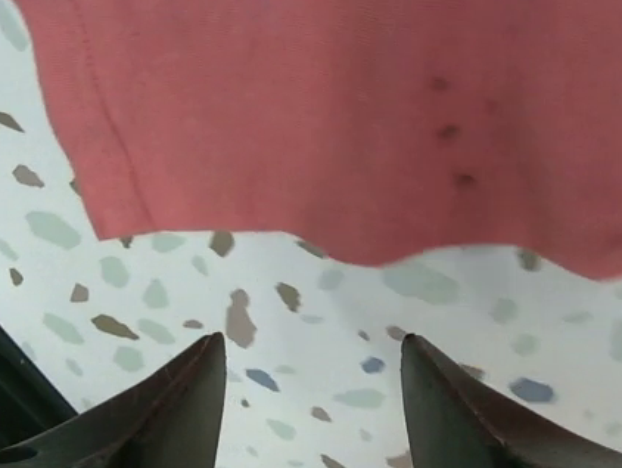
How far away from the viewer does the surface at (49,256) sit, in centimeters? 22.1 cm.
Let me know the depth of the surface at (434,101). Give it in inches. 5.8 in.
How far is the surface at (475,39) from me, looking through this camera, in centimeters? 13.5 cm.
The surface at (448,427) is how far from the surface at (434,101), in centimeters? 8.3 cm.
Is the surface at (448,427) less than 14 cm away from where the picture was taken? Yep.
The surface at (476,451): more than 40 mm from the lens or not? Yep.
